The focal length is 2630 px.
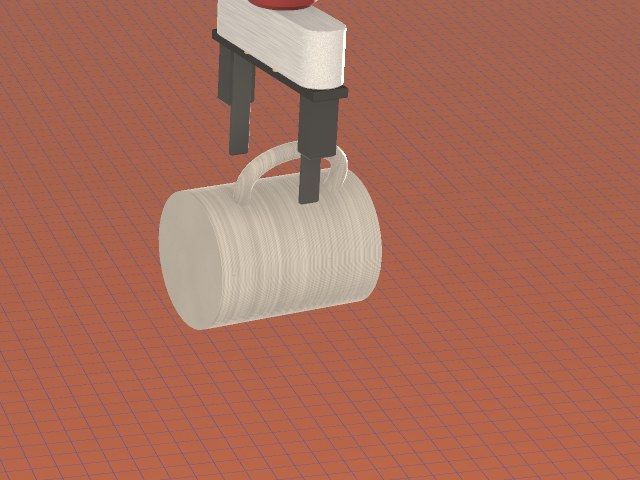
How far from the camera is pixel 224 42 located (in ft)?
4.99

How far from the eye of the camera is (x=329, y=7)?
5541 mm

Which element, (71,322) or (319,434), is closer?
(319,434)

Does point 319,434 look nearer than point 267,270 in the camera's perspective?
No

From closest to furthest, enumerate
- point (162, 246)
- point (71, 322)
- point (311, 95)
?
point (311, 95) → point (162, 246) → point (71, 322)

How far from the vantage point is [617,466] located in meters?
3.59

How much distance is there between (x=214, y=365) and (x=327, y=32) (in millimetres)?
2437

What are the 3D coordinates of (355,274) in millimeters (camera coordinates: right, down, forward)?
(21, 20, 1521)

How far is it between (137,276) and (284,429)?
57.9cm

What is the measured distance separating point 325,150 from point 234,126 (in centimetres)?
9.7

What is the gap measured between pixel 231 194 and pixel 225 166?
3.12 m

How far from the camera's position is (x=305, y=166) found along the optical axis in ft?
4.83

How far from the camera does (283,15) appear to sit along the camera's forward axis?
145.1 cm

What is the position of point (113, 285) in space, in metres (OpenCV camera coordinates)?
(-0.322, 0.071, 4.103)

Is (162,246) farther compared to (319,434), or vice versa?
(319,434)

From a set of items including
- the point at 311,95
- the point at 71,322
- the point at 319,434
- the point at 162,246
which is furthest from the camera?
the point at 71,322

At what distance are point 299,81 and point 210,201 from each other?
94 millimetres

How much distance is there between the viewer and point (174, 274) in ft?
5.02

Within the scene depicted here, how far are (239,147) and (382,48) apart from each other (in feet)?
12.35

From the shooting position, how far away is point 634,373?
152.69 inches

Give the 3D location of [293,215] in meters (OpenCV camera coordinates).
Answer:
(-0.015, -0.014, 1.500)

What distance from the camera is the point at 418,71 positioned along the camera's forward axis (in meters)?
5.16

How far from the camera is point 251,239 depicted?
4.867 ft
